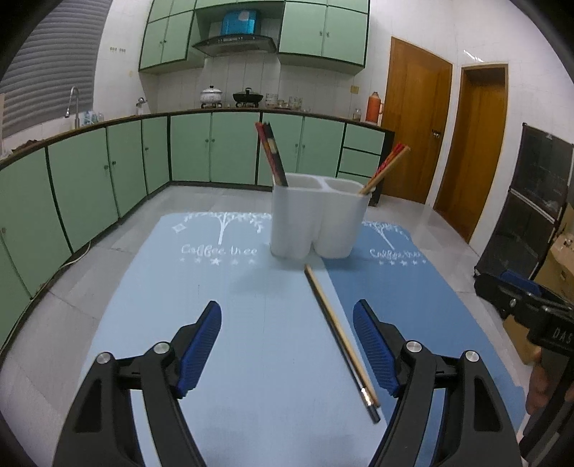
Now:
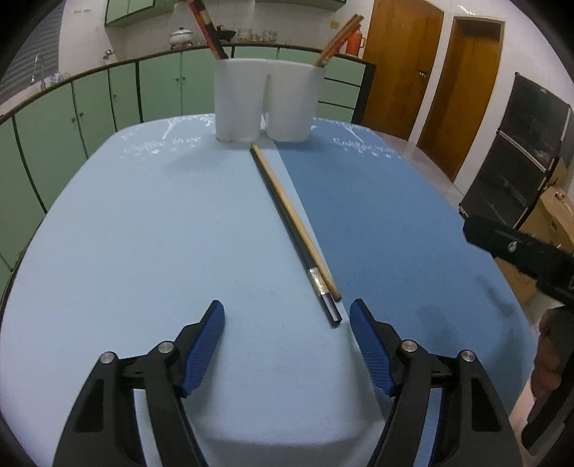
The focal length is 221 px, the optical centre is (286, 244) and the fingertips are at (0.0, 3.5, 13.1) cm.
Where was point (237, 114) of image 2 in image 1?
[293, 236]
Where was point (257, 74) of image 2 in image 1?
[313, 202]
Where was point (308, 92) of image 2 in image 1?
[354, 218]
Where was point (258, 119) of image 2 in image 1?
[310, 239]
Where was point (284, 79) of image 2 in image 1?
[335, 208]
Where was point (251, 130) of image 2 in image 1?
[304, 249]
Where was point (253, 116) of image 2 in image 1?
[307, 238]
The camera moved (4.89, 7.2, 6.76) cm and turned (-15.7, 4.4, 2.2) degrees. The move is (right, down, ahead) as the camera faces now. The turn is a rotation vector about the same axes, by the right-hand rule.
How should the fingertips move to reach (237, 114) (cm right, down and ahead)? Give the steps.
Match in image 1: (293, 236)
Lens distortion: too large to triangulate
Depth ≈ 25.4 cm
Right of the camera ≈ -6.6 cm
Down from the camera ≈ -17.4 cm
From the fingertips = (right, down, depth) - fingertips = (-6.6, -17.4, 25.4) - (0.0, 3.5, 13.1) = (-6.6, -20.9, 12.3) cm
If I closed now, would that point be between the fingertips? no
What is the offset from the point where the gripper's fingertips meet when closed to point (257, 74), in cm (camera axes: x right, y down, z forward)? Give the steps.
Match in image 1: (313, 202)
Lens distortion: too large to triangulate
Depth ≈ 21.3 cm
Right of the camera ≈ -3.7 cm
Down from the camera ≈ -21.2 cm
From the fingertips = (right, down, depth) - fingertips = (-3.7, -21.2, 21.3) - (0.0, 3.5, 13.1) = (-3.7, -24.7, 8.2) cm
If I closed now, would that point be between the fingertips? no
